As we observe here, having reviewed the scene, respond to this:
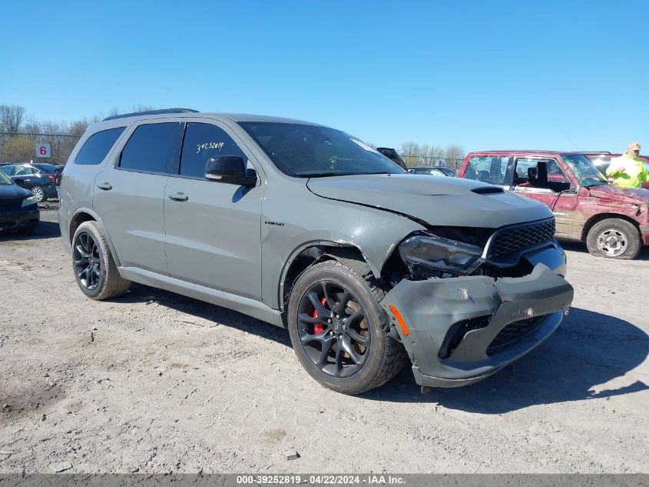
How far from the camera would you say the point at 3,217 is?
9789 millimetres

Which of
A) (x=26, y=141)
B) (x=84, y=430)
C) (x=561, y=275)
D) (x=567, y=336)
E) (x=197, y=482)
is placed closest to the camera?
(x=197, y=482)

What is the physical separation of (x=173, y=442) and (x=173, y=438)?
0.04m

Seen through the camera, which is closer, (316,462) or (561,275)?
(316,462)

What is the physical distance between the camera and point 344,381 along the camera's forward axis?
10.4 ft

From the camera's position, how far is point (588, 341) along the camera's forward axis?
4.21 metres

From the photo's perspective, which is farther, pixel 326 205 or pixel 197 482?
pixel 326 205

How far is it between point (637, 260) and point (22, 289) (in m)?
9.00

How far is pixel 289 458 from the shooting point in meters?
2.58

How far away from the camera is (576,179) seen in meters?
8.76

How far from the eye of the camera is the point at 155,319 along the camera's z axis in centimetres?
477

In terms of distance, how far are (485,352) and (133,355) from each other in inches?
103

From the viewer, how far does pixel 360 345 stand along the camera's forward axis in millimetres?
3207

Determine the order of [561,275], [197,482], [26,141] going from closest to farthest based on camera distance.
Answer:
[197,482] → [561,275] → [26,141]

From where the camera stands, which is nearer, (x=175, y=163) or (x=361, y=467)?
(x=361, y=467)

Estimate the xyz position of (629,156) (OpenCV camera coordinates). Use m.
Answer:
(5.57, -1.58, 9.20)

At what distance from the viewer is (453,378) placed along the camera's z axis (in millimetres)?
2762

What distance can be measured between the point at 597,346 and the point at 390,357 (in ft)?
7.13

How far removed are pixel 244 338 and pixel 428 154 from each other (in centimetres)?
3741

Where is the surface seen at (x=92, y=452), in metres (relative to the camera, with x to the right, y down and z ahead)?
(-1.20, 1.08, 2.61)

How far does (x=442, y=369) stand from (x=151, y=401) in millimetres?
1800

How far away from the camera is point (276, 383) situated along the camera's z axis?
3.42m

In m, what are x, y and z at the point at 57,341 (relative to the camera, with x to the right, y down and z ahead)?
(-2.22, 0.81, 4.18)
